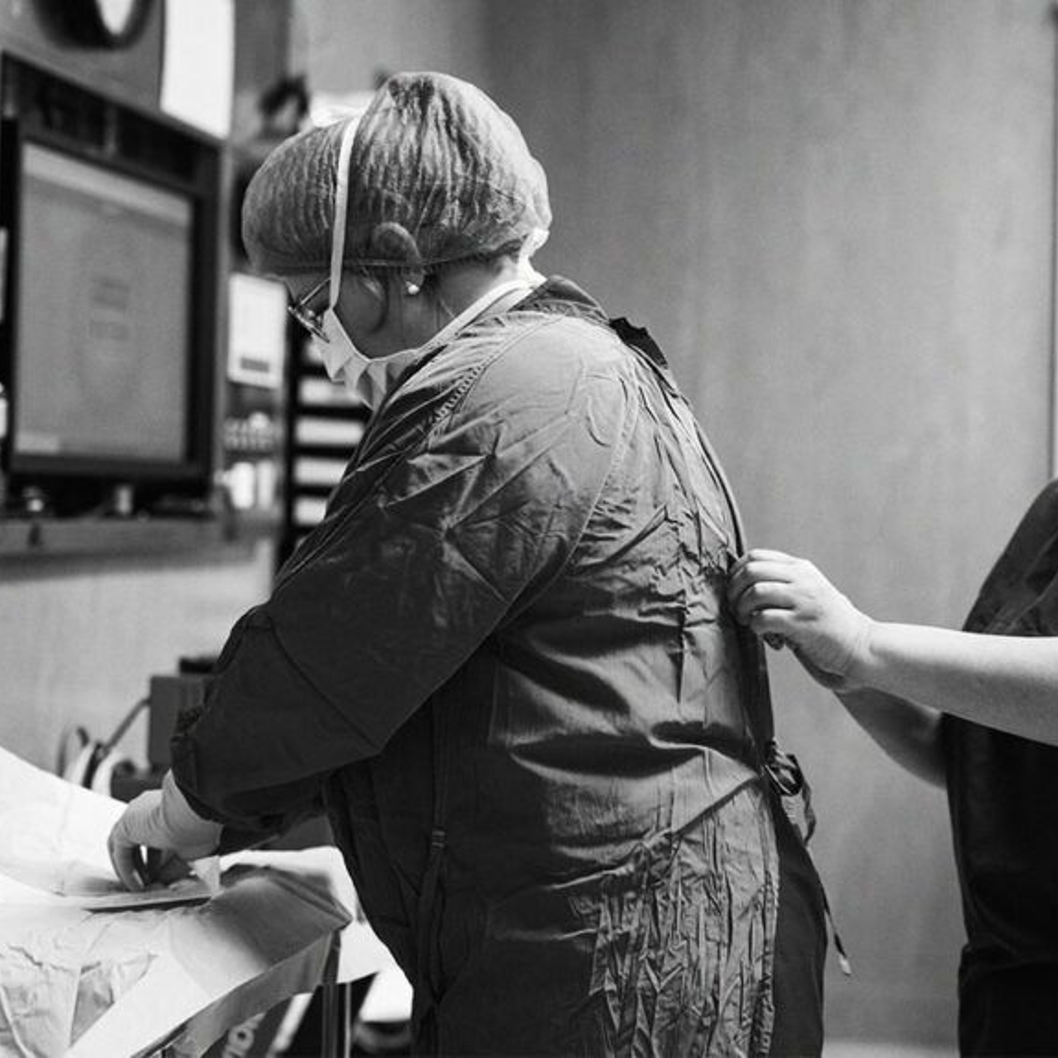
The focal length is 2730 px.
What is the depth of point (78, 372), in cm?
323.6
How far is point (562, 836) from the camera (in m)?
2.099
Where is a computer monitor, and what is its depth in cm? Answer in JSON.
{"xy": [103, 322], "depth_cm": 331.4}
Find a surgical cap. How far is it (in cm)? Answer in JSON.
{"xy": [402, 183], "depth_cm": 220.9}
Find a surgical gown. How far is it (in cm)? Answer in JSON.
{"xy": [530, 711], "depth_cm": 210.8}
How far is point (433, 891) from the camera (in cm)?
212.9
